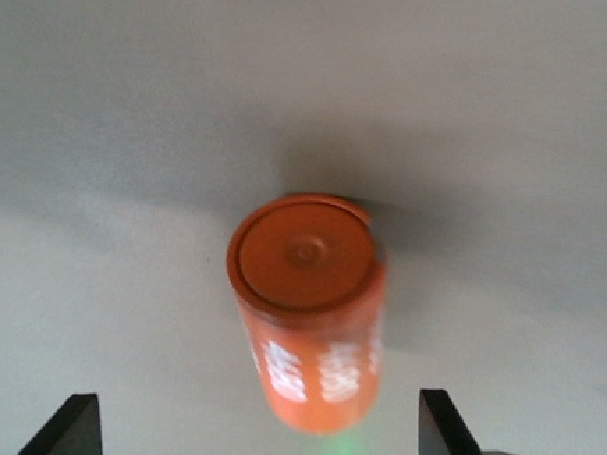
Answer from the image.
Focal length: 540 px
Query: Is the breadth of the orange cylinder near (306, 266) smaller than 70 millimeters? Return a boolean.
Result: True
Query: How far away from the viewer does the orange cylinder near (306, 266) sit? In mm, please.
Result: Approximately 149 millimeters
